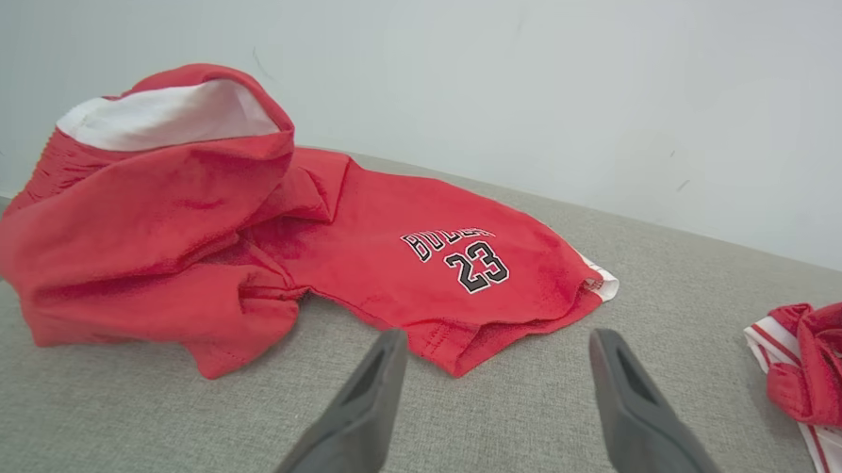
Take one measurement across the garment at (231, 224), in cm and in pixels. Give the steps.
Actual span: about 31.5 cm
Endpoints: (25, 186), (611, 296)
Apparent span = sqrt((611 - 25)^2 + (296 - 186)^2) = 596 px
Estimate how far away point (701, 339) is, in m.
0.288
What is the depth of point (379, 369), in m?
0.094
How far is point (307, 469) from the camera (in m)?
0.070
